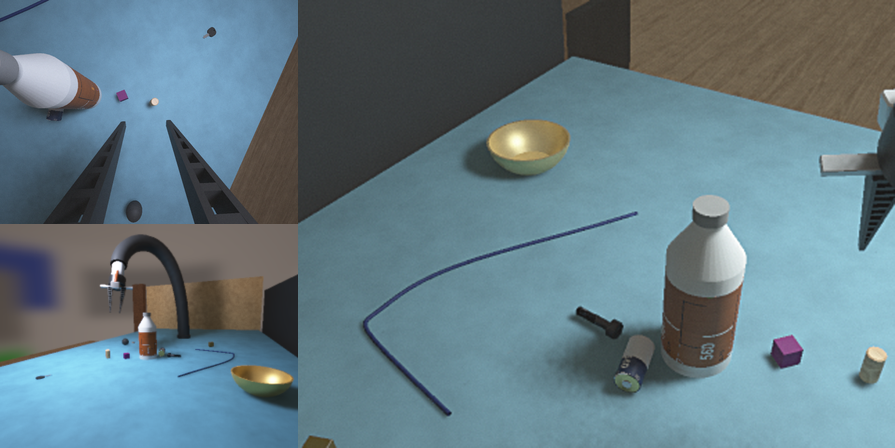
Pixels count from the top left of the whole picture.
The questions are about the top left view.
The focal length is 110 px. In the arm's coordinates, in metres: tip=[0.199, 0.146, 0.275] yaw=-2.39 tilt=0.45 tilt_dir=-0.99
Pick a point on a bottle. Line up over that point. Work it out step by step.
Bottle: at (47, 82)
Where the gripper would land: (139, 114)
Error right in the image ≈ -0.106 m
Error up in the image ≈ 0.045 m
Image right, in the arm's axes = (cos(yaw), sin(yaw)) = (cos(-2.39), sin(-2.39)) = (-0.731, -0.683)
Image up, in the arm's axes = (-sin(yaw), cos(yaw)) = (0.683, -0.731)
Move = error right × image right + error up × image up = -0.106 × (-0.731, -0.683) + 0.045 × (0.683, -0.731) = (0.108, 0.040) m
Target = tip + move = (0.199, 0.146) + (0.108, 0.040) = (0.307, 0.186) m
Distance to move = √(0.108² + 0.040²) = 0.115 m
Lined up before moving (within 0.02 m)? 0.115 ≥ 0.02, so no
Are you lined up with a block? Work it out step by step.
Block: at (122, 95)
Where the gripper would land: (139, 114)
Error right in the image ≈ -0.040 m
Error up in the image ≈ 0.046 m
Image right, in the arm's axes = (cos(yaw), sin(yaw)) = (cos(-2.39), sin(-2.39)) = (-0.731, -0.683)
Image up, in the arm's axes = (-sin(yaw), cos(yaw)) = (0.683, -0.731)
Move = error right × image right + error up × image up = -0.040 × (-0.731, -0.683) + 0.046 × (0.683, -0.731) = (0.061, -0.006) m
Target = tip + move = (0.199, 0.146) + (0.061, -0.006) = (0.260, 0.140) m
Distance to move = √(0.061² + (-0.006)²) = 0.061 m
Lined up (within 0.02 m)? 0.061 ≥ 0.02, so no
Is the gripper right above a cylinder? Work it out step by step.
Cylinder: at (154, 101)
Where the gripper would land: (139, 114)
Error right in the image ≈ 0.032 m
Error up in the image ≈ 0.030 m
Image right, in the arm's axes = (cos(yaw), sin(yaw)) = (cos(-2.39), sin(-2.39)) = (-0.731, -0.683)
Image up, in the arm's axes = (-sin(yaw), cos(yaw)) = (0.683, -0.731)
Move = error right × image right + error up × image up = 0.032 × (-0.731, -0.683) + 0.030 × (0.683, -0.731) = (-0.003, -0.044) m
Target = tip + move = (0.199, 0.146) + (-0.003, -0.044) = (0.196, 0.102) m
Distance to move = √((-0.003)² + (-0.044)²) = 0.044 m
Lined up (within 0.02 m)? 0.044 ≥ 0.02, so no
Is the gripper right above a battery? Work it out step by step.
Battery: at (55, 114)
Where the gripper would land: (139, 114)
Error right in the image ≈ -0.181 m
Error up in the image ≈ 0.008 m
Image right, in the arm's axes = (cos(yaw), sin(yaw)) = (cos(-2.39), sin(-2.39)) = (-0.731, -0.683)
Image up, in the arm's axes = (-sin(yaw), cos(yaw)) = (0.683, -0.731)
Move = error right × image right + error up × image up = -0.181 × (-0.731, -0.683) + 0.008 × (0.683, -0.731) = (0.138, 0.118) m
Target = tip + move = (0.199, 0.146) + (0.138, 0.118) = (0.337, 0.264) m
Distance to move = √(0.138² + 0.118²) = 0.182 m
Lined up (within 0.02 m)? 0.182 ≥ 0.02, so no
